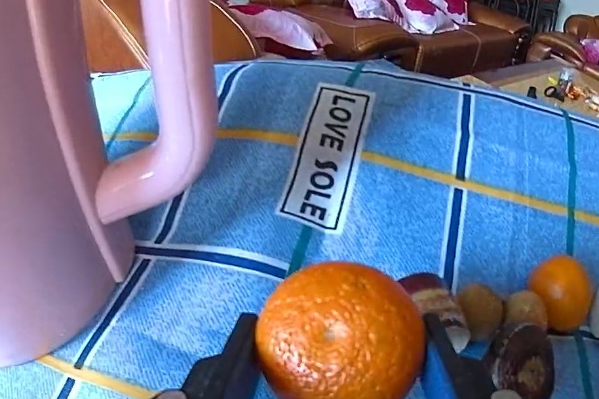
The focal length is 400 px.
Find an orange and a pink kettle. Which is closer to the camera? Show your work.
Orange: at (340, 335), depth ≈ 9.4 cm
Pink kettle: at (27, 190), depth ≈ 11.5 cm
Compare the depths: 9.4 < 11.5
Closer to the camera: orange
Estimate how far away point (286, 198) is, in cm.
21.7
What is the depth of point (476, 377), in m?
0.081
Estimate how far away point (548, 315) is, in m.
0.182
